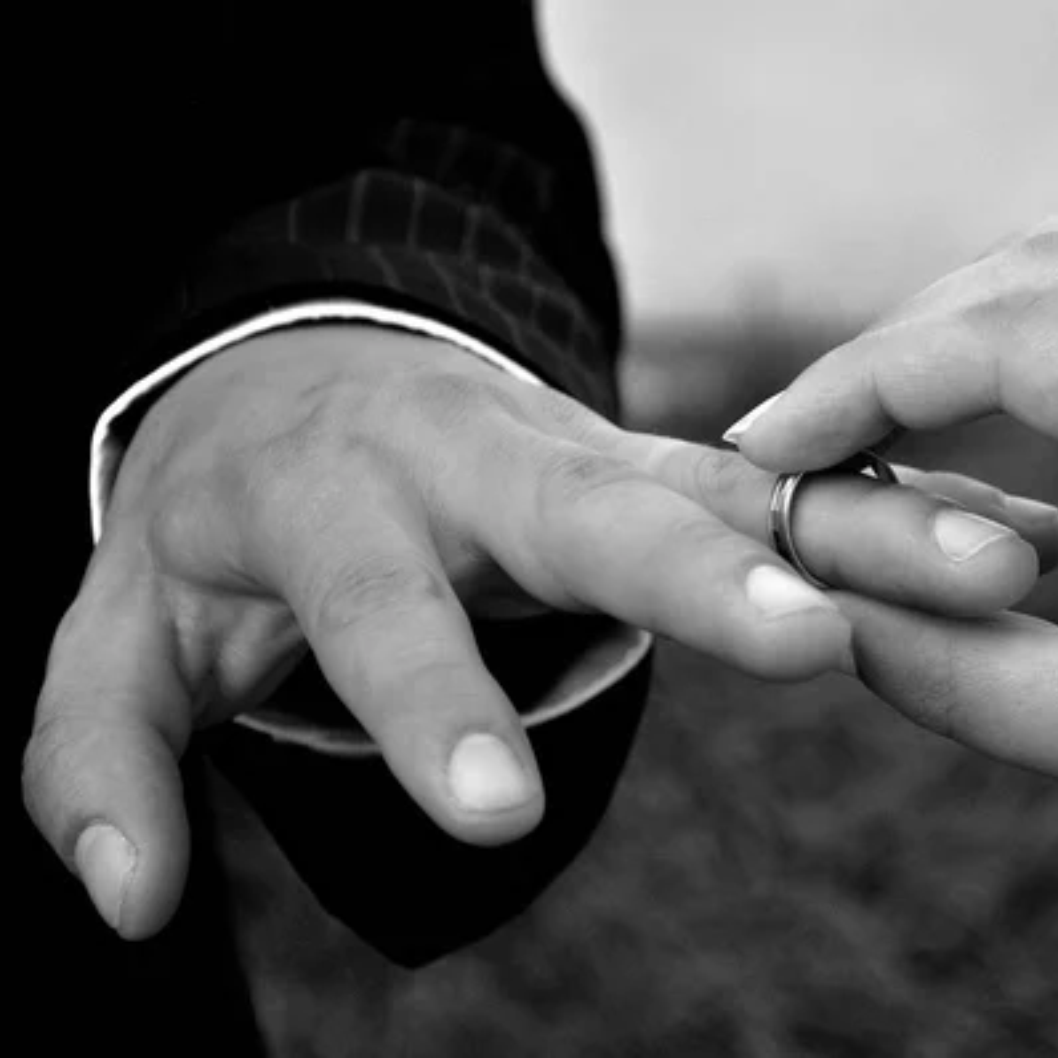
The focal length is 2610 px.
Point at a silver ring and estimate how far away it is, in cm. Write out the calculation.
Pixel: (790, 498)
Opposite edges: (772, 546), (873, 453)
Span in the image = √((873 - 772)² + (546 - 453)²) = 137 px
Actual span ≈ 2.3 cm
Distance = focal length · actual span / span in the image = 2610 · 2.3 / 137 = 43.8 cm
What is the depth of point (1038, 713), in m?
0.413
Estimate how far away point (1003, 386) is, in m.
0.411
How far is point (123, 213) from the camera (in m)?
0.518
